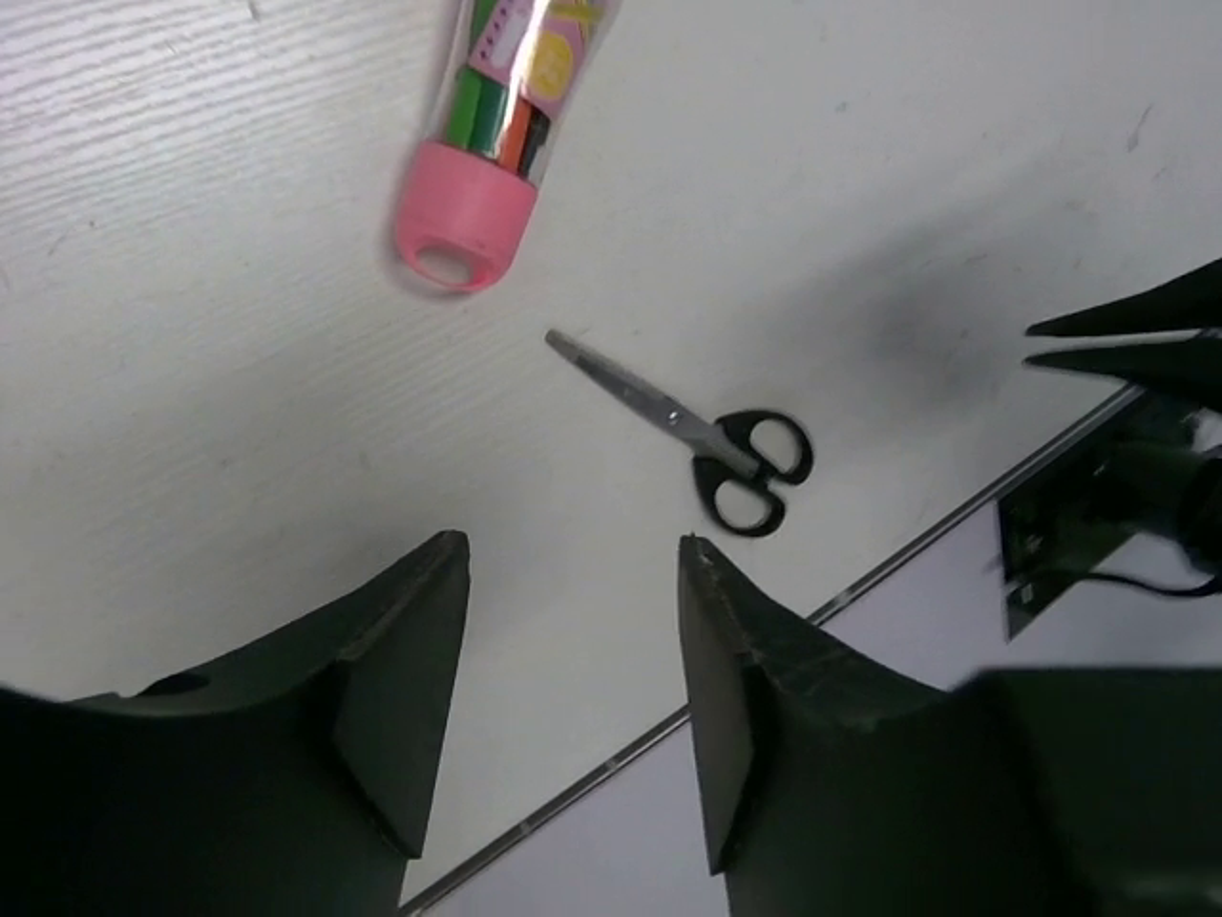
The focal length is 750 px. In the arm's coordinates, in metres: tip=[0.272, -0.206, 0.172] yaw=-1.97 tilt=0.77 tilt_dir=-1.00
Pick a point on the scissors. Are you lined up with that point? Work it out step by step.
Scissors: at (728, 459)
Going straight down, the gripper lands at: (384, 412)
Offset right in the picture: about 0.159 m
Offset up in the picture: about -0.037 m
Picture right, in the arm's axes = (cos(yaw), sin(yaw)) = (cos(-1.97), sin(-1.97)) = (-0.389, -0.921)
Picture up, in the arm's axes = (-sin(yaw), cos(yaw)) = (0.921, -0.389)
Move = offset right * picture right + offset up * picture up = 0.159 * (-0.389, -0.921) + (-0.037) * (0.921, -0.389) = (-0.096, -0.132) m
Target = tip + move = (0.272, -0.206) + (-0.096, -0.132) = (0.176, -0.338) m
Length of the move = sqrt((-0.096)^2 + (-0.132)^2) = 0.163 m
Lined up (within 0.02 m)? 0.163 >= 0.02, so no
